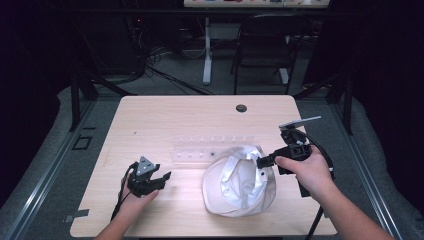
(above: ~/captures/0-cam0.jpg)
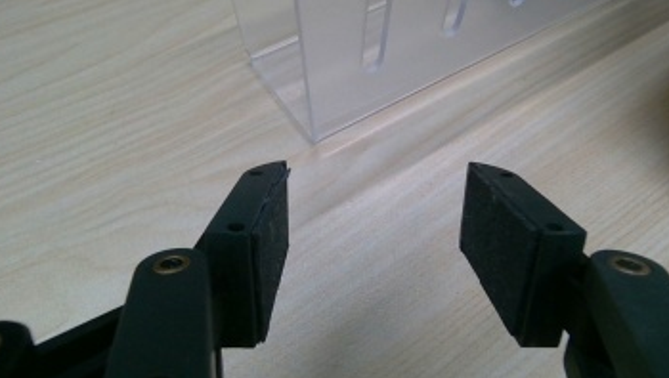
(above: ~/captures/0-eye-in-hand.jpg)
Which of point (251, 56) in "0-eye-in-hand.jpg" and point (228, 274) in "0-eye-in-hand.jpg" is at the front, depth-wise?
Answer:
point (228, 274) in "0-eye-in-hand.jpg"
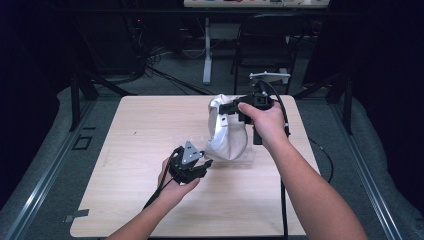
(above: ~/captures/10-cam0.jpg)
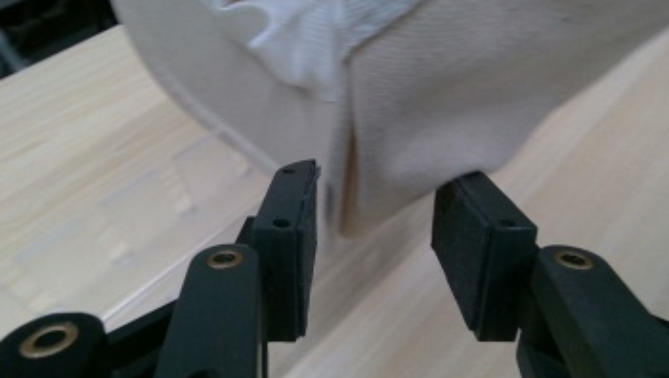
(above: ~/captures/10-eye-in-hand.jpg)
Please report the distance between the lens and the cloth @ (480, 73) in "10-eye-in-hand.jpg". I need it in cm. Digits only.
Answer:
9.8
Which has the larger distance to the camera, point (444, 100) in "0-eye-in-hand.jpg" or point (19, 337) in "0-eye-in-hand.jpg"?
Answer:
point (444, 100) in "0-eye-in-hand.jpg"
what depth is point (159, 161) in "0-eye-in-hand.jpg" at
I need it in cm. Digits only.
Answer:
17.7
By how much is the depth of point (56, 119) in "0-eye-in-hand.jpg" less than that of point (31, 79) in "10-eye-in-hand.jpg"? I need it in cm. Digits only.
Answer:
18.7
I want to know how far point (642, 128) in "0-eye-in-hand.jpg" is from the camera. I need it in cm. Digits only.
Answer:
17.6
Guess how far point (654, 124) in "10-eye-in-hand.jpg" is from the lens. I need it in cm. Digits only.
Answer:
27.9
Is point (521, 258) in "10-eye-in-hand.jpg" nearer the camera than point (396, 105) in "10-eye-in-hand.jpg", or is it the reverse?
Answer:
point (521, 258) in "10-eye-in-hand.jpg"
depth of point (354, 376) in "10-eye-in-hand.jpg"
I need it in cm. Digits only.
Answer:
19.7
